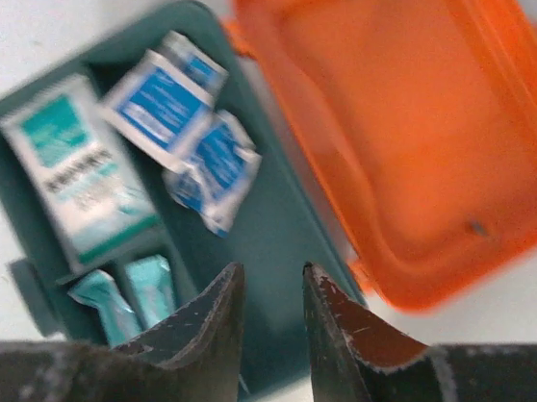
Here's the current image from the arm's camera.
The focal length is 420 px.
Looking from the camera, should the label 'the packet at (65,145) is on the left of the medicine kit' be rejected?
no
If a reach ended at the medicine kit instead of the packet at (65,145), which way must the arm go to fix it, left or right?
left
